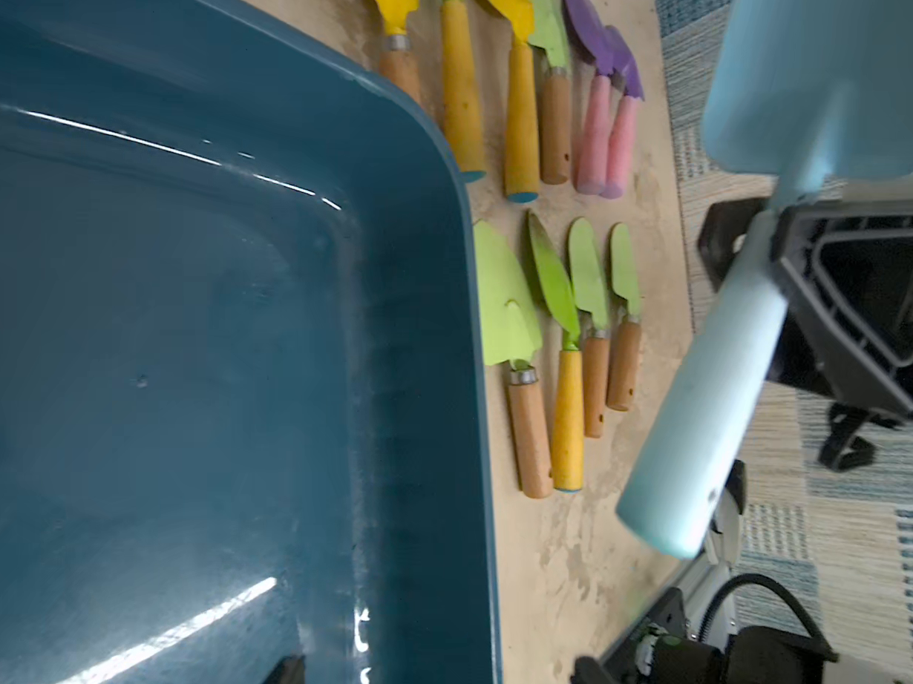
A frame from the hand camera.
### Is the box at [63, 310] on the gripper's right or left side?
left

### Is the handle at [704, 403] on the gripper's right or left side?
right

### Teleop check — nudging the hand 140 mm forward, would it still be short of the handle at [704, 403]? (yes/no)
no

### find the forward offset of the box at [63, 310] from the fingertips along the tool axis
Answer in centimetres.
9.7 cm

